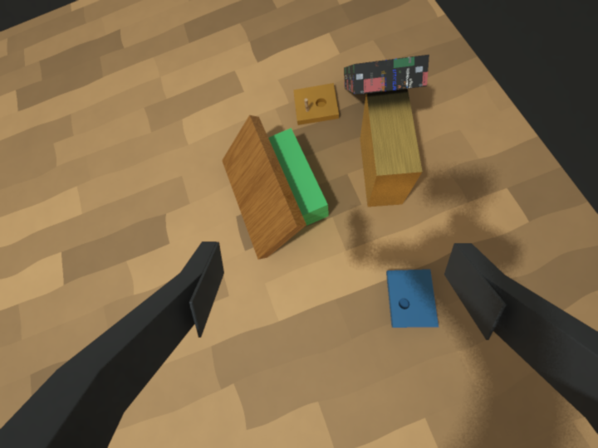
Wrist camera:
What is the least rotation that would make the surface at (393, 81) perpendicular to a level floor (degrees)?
46
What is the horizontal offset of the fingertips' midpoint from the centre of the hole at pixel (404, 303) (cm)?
8
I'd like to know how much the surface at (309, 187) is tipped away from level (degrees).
0
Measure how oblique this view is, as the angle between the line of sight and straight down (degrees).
18
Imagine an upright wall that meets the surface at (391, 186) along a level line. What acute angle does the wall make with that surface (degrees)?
0
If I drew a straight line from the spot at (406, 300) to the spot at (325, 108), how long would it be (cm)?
29
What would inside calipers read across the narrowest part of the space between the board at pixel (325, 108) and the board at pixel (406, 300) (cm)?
24
